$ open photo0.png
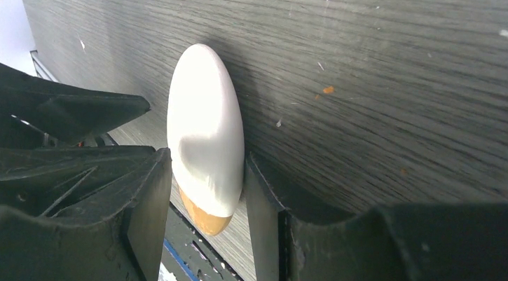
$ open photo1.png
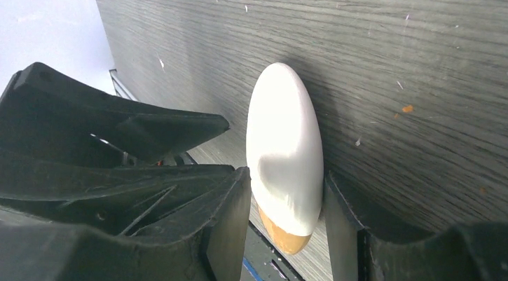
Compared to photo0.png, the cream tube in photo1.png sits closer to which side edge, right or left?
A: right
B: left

A

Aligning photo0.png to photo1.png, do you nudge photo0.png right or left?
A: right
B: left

A

